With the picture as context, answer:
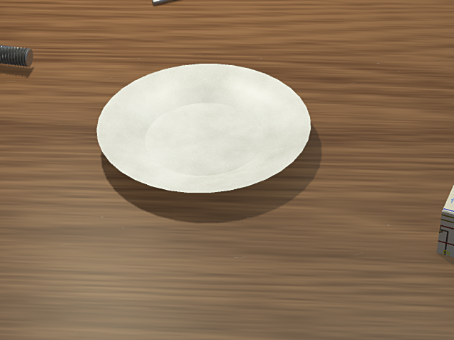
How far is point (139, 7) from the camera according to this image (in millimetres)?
1009

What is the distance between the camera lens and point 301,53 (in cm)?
94.5

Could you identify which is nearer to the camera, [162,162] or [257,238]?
[257,238]

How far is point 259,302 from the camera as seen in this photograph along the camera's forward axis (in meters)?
0.722

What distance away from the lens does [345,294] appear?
726mm

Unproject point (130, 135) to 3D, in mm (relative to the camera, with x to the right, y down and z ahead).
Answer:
(-73, -26, 847)

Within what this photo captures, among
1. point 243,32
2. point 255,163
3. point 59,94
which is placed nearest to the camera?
point 255,163

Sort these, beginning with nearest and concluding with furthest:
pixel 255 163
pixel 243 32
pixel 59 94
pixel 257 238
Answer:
pixel 257 238, pixel 255 163, pixel 59 94, pixel 243 32

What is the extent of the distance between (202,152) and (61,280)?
0.158 m

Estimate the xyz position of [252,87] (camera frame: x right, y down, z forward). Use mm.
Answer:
(21, -66, 886)

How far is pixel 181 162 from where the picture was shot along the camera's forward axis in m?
0.829

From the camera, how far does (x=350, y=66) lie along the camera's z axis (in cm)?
92.8

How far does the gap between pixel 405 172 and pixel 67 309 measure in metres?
0.269

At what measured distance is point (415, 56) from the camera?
3.078 feet

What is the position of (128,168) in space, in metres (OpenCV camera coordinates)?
(-0.071, -0.001, 0.805)

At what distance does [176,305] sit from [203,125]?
18.9 cm

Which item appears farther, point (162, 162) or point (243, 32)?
point (243, 32)

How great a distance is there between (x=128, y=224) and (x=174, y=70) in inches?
6.61

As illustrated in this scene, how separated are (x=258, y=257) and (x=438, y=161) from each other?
0.168 meters

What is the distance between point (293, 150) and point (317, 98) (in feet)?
0.303

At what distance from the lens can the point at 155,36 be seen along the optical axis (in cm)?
97.1

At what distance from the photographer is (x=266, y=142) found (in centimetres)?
84.3
